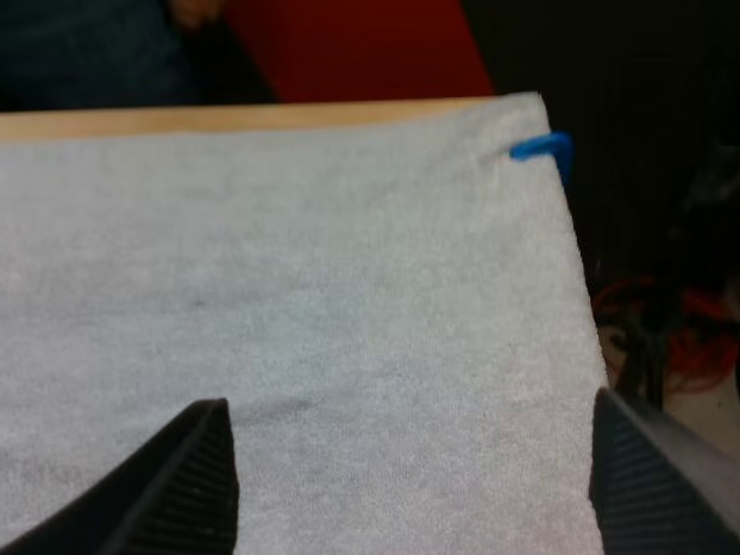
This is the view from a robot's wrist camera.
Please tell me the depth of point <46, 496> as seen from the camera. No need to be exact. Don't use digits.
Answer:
forty-six centimetres
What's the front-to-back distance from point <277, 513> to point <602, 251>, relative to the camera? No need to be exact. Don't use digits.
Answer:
seventy-four centimetres
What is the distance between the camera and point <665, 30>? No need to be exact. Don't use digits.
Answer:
one hundred centimetres
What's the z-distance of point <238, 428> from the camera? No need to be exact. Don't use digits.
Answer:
forty-nine centimetres
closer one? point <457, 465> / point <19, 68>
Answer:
point <457, 465>
